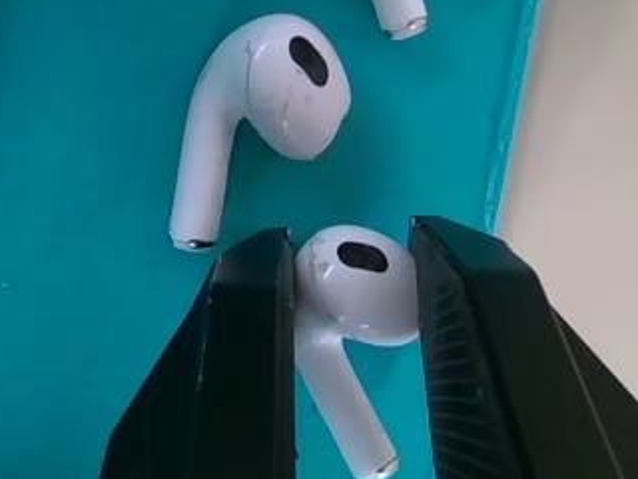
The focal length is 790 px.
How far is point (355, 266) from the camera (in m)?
0.098
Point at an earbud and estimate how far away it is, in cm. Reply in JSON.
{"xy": [353, 274], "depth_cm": 9.5}
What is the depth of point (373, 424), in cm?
10.5
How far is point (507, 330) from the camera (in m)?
0.071
